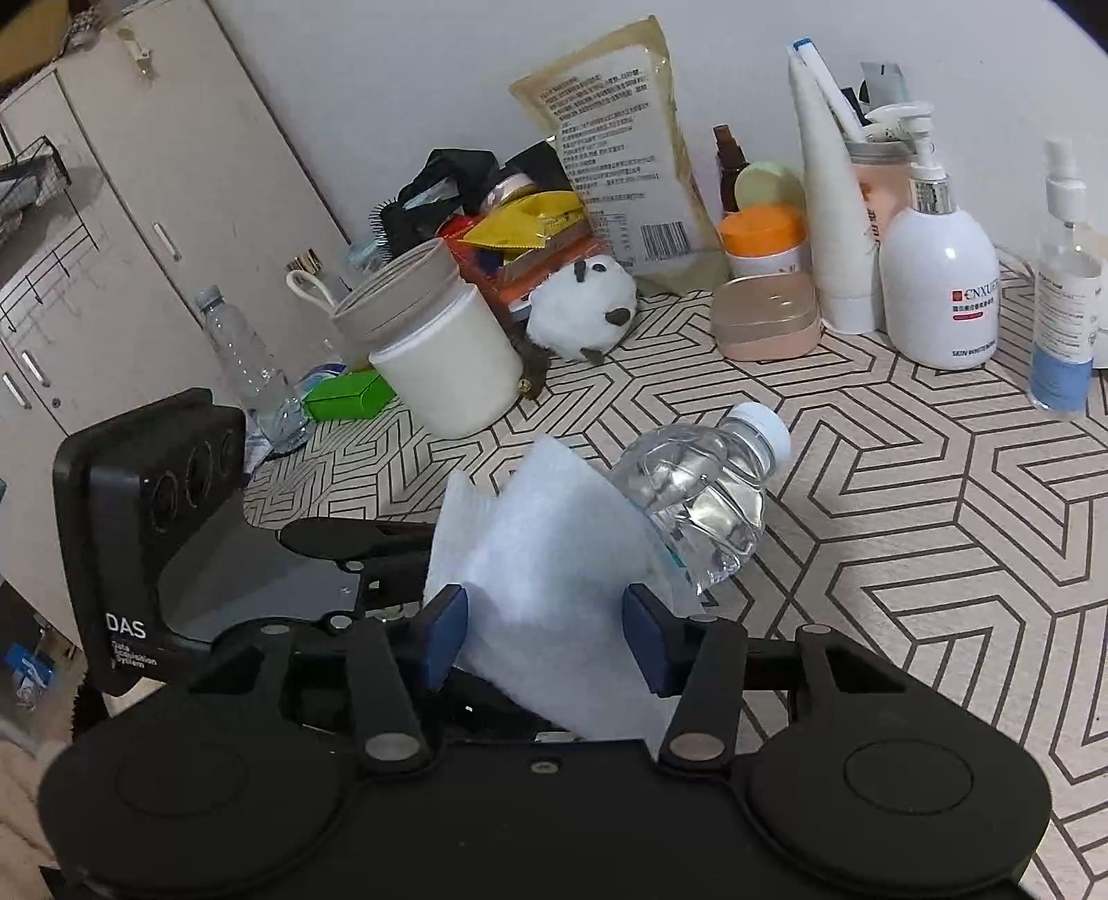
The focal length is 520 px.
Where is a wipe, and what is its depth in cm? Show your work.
Position in the image: (544, 557)
Opposite edges: (509, 697), (618, 491)
Apparent span = sqrt((618 - 509)**2 + (697 - 491)**2) = 233 px
Physical span ~ 6.8 cm
Distance = focal length * physical span / apparent span = 520 * 6.8 / 233 = 15.2 cm
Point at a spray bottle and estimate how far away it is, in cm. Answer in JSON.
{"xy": [940, 270], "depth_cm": 18.1}
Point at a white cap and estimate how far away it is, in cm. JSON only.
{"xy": [760, 417], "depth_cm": 18.9}
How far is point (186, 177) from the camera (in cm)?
70.6
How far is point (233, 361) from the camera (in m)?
0.489
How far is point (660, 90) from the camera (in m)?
0.270
